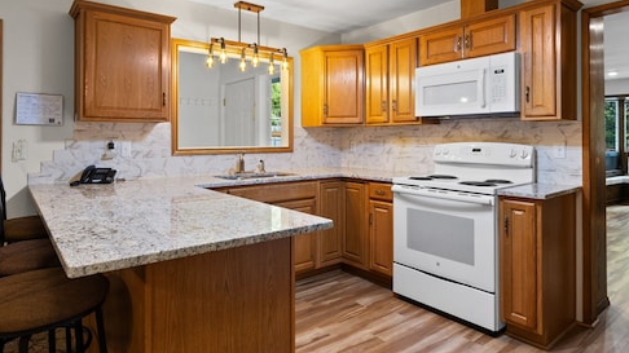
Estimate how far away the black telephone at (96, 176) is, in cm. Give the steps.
Edges: (70, 181), (115, 178)
Physical span across the line of sight: about 32.3 cm
Span in pixels = sqrt((115 - 70)^2 + (181 - 178)^2) = 45 px
Focal length: about 400 px
Depth = focal length * physical span / span in pixels = 400 * 32.3 / 45 = 287.1 cm
